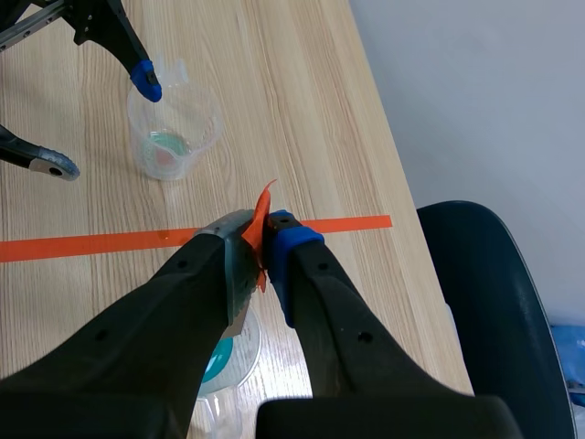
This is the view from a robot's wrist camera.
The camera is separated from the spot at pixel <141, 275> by 15 in.
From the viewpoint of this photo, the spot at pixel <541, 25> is 30 in away.
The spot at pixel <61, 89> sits 16 in from the camera.
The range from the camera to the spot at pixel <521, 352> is 21 in.
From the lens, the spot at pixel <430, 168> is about 47 in away.
